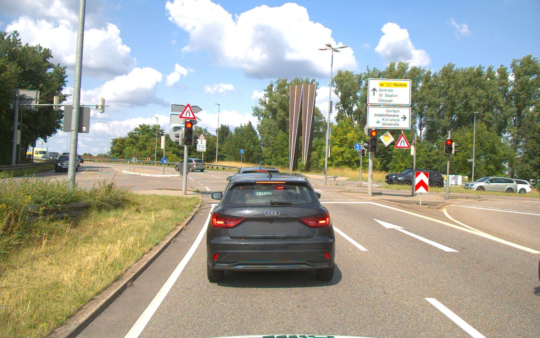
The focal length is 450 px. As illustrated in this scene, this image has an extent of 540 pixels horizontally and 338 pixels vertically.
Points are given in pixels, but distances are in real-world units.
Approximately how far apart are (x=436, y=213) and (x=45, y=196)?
1162 cm

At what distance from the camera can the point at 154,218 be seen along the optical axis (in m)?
11.1

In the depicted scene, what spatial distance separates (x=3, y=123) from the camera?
40506mm

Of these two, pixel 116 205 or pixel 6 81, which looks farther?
pixel 6 81

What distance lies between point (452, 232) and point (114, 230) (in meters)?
7.83

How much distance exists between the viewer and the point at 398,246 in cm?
897

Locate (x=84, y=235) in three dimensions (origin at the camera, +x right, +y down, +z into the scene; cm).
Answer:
(-342, 119, 816)

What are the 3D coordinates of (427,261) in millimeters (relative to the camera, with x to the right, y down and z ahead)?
(2543, 1506, 7554)

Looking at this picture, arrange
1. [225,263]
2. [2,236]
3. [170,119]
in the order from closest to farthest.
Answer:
[225,263] → [2,236] → [170,119]

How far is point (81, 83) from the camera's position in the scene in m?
10.9

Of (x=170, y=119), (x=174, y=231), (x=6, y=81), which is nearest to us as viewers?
(x=174, y=231)

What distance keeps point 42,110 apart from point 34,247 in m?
42.0

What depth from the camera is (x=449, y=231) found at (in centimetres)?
1118

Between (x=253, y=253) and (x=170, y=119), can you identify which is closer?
(x=253, y=253)

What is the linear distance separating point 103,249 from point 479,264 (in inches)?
238

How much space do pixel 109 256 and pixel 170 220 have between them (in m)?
4.61

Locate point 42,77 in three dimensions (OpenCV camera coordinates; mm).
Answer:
(-22313, -8138, 43597)

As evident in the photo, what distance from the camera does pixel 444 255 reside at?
801 centimetres

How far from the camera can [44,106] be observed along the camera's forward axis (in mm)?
37457

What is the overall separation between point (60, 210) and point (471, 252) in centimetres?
795

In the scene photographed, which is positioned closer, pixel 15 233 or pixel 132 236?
pixel 15 233

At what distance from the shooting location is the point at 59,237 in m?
7.69

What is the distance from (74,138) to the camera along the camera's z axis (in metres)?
10.7
